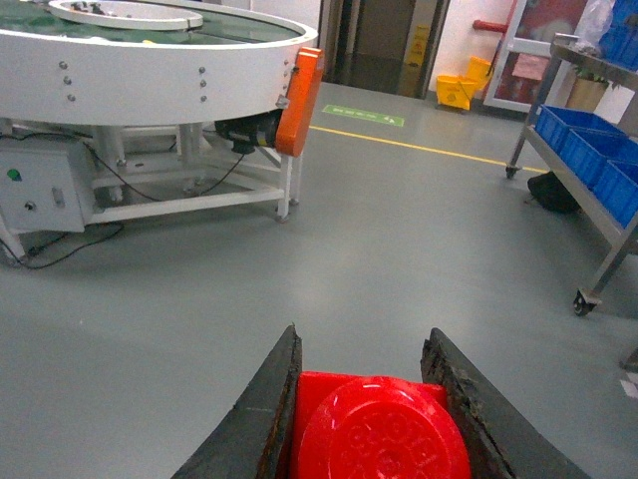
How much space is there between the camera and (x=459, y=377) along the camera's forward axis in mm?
76

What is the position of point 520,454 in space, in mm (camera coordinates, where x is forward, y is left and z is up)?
(62, -31, -32)

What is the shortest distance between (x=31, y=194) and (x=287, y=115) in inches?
38.37

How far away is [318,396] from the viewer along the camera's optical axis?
2.98 inches

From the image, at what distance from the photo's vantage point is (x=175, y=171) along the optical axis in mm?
2036

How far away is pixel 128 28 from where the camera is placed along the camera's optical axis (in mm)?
1601

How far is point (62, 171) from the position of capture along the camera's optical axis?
137.6 cm

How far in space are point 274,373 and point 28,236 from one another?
6.848 ft

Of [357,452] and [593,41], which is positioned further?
[593,41]

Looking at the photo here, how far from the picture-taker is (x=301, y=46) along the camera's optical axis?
1.633m

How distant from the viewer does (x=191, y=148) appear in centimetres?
205.9

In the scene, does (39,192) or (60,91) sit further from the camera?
(39,192)

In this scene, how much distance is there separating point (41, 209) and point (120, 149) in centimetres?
91.9

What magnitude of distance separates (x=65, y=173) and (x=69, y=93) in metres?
0.318

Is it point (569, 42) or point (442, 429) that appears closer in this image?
point (442, 429)

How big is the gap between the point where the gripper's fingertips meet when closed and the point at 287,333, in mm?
18

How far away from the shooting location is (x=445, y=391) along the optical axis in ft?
0.244

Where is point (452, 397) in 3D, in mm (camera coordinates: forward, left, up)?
(73, -23, -27)

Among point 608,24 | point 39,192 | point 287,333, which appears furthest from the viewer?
point 608,24

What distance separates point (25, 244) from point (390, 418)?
2.051 m

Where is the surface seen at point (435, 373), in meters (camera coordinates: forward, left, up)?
(0.079, -0.022, -0.025)

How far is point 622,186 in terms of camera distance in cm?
166.4

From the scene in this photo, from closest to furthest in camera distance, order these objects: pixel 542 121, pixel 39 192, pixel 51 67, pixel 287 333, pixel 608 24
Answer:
pixel 287 333 < pixel 51 67 < pixel 39 192 < pixel 608 24 < pixel 542 121

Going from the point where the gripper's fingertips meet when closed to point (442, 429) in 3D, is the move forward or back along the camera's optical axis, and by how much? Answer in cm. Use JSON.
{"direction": "back", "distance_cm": 3.1}

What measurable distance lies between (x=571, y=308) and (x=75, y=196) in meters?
2.070

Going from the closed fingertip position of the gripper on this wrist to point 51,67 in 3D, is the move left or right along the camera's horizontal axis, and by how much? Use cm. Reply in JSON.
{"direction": "left", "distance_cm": 78.6}

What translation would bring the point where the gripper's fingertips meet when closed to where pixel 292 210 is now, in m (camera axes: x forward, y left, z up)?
(2.078, 0.185, 0.234)
